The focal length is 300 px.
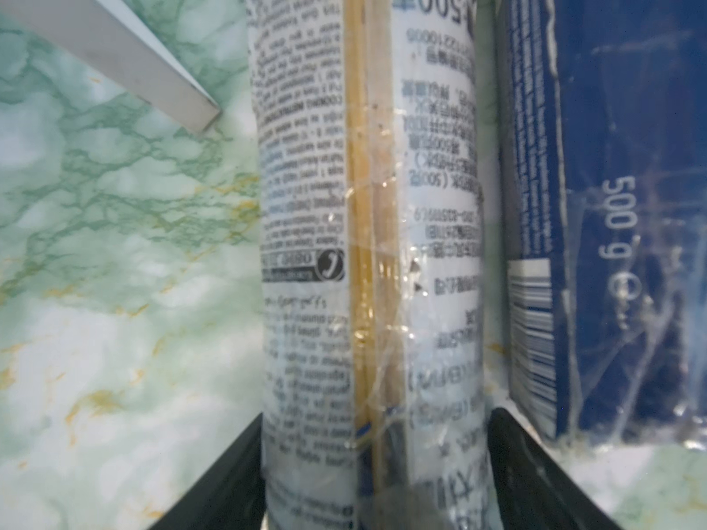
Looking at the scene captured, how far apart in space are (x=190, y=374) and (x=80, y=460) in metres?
0.050

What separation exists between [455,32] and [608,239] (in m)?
0.056

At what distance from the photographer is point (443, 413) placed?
65 millimetres

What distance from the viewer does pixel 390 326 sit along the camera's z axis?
6.3 cm

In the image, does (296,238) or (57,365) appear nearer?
(296,238)

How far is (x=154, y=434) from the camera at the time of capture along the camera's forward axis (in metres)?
0.113

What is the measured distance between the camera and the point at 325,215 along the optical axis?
65 millimetres

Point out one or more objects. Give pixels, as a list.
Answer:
- see-through navy-ended pack (370, 230)

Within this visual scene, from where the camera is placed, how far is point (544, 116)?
6.5cm

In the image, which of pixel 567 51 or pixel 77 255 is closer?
pixel 567 51

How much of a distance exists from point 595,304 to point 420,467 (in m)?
0.050

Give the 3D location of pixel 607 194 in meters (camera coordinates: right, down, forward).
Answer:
(0.054, -0.014, 0.057)

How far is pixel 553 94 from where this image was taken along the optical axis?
0.205 ft

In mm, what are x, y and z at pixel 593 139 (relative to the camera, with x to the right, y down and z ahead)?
(52, -25, 58)

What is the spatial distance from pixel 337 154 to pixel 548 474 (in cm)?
8.0

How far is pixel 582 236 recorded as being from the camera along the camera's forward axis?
60 millimetres

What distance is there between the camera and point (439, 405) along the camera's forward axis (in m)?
0.065
